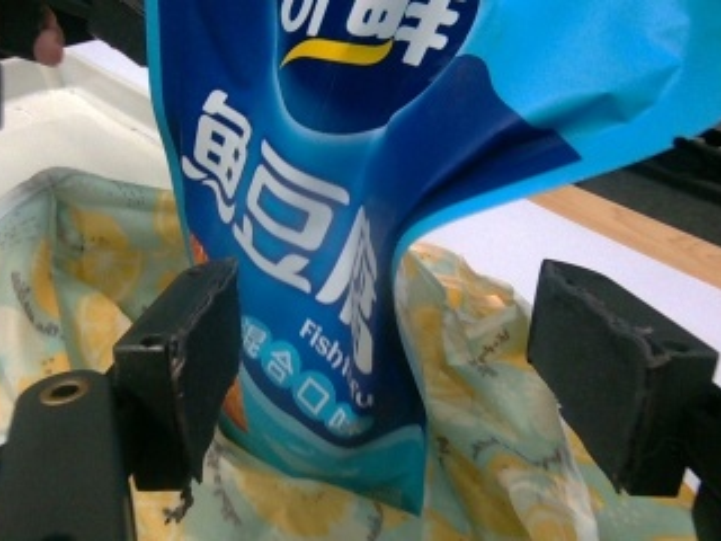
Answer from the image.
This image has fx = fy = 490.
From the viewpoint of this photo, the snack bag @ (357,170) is 13 centimeters away.
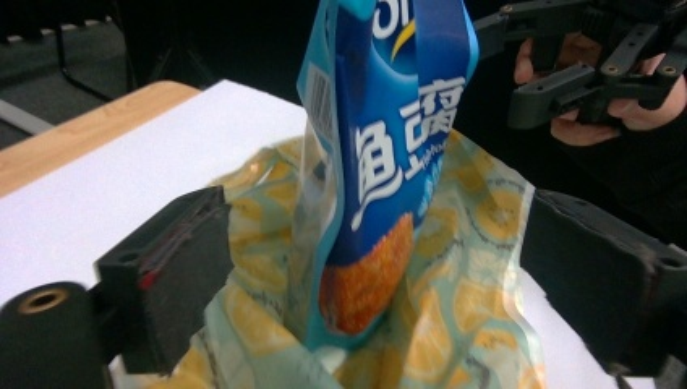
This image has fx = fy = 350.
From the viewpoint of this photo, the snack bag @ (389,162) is 16 centimeters away.
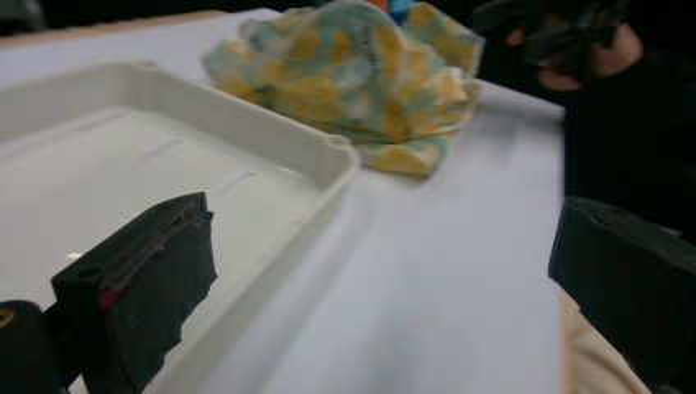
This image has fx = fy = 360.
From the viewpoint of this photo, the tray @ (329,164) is 24 centimeters away.
